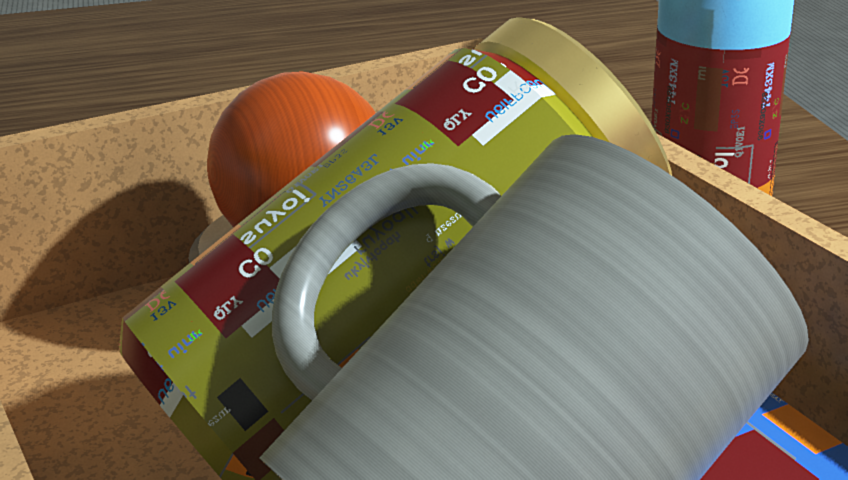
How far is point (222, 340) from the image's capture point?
0.30 m

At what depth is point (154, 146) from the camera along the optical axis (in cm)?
50.4

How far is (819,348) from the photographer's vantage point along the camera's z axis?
0.40m

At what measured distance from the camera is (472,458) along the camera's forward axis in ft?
0.77

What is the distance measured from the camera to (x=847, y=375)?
39.4 cm

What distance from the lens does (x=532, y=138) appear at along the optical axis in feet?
1.04

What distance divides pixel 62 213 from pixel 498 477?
311 millimetres

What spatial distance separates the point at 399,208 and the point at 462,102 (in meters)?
0.04

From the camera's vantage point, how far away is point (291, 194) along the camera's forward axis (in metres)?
0.33

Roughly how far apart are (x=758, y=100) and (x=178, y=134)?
230mm

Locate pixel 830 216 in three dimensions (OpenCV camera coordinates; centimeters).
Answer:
(18.2, -1.1, 57.1)

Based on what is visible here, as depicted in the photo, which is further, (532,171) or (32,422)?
(32,422)

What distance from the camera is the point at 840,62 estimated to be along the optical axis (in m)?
2.97

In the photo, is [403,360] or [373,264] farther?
[373,264]

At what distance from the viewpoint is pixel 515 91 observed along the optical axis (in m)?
0.32

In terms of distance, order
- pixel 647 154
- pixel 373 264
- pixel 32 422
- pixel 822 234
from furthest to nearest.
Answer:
pixel 32 422 → pixel 822 234 → pixel 647 154 → pixel 373 264

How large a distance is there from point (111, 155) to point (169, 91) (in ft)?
0.79

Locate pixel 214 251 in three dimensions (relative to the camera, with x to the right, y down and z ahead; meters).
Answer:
(-0.053, 0.003, 0.324)

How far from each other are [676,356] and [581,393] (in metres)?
0.02

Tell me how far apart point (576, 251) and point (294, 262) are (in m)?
0.08

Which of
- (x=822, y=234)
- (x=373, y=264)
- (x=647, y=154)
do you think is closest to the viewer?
(x=373, y=264)

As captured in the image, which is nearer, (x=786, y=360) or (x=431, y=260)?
(x=786, y=360)

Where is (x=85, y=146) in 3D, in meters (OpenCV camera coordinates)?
(-0.131, -0.036, 0.491)
